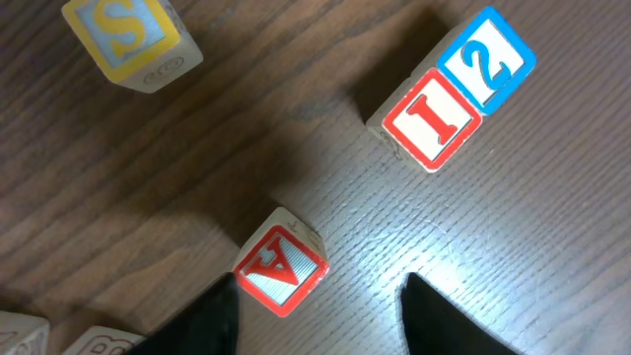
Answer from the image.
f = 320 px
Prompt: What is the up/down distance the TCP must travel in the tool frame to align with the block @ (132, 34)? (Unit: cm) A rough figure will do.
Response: 7 cm up.

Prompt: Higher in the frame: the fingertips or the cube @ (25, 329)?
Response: The fingertips.

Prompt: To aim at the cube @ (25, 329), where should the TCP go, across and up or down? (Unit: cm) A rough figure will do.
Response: 13 cm left and 5 cm down.

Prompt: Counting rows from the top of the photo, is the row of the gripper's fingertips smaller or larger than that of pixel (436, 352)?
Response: Smaller.

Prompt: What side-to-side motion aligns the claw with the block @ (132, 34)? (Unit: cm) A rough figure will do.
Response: 6 cm left.

